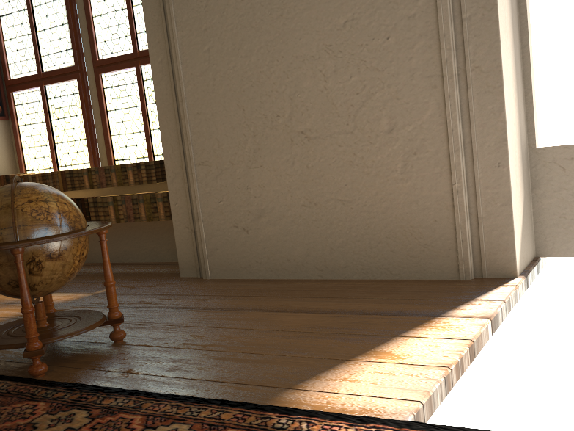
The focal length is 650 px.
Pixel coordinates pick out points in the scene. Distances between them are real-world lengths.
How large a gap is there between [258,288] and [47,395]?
2854 millimetres

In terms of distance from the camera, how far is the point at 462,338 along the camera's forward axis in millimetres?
4415

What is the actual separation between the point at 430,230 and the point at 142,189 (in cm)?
468

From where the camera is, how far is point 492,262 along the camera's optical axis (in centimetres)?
602

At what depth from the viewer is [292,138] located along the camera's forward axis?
6.82 meters

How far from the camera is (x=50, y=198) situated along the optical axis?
5.00 m

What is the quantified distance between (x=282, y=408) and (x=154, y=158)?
20.1 ft

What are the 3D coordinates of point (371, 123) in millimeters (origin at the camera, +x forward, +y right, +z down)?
(6341, 826, -896)

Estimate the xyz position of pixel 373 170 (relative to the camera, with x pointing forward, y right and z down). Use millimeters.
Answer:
(6405, 857, -442)

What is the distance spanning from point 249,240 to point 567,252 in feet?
11.1

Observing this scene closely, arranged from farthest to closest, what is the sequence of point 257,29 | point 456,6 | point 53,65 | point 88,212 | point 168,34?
point 53,65 > point 88,212 > point 168,34 > point 257,29 > point 456,6

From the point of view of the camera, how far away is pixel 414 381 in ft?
12.3

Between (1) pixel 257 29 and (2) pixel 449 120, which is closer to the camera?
(2) pixel 449 120

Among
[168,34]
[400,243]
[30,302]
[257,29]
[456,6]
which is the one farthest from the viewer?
[168,34]

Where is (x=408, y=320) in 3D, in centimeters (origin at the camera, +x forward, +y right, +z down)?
(499, 94, 81)

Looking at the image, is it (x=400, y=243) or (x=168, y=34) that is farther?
(x=168, y=34)

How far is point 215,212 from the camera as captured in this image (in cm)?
748

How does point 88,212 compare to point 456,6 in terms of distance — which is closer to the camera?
point 456,6

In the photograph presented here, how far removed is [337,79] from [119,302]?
3243 millimetres

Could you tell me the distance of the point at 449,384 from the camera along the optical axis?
3.85 meters

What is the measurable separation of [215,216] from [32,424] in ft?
13.0

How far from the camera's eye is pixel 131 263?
960 cm

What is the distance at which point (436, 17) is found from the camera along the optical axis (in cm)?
586
